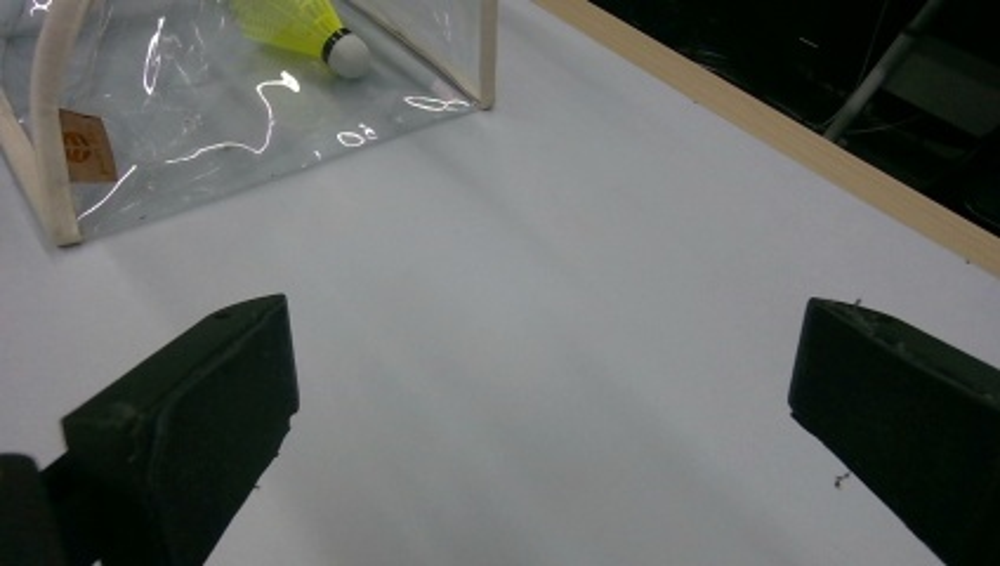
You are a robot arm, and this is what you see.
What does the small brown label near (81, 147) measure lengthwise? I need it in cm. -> 3.0
